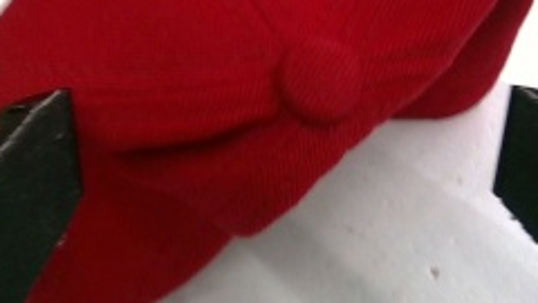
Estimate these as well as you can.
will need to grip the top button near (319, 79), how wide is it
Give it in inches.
0.6 inches.
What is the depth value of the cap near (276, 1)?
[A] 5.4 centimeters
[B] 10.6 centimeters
B
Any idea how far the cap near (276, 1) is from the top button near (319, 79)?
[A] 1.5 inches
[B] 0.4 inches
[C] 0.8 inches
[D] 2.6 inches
C
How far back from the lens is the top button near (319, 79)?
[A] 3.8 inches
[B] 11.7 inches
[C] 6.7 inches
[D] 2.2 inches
A
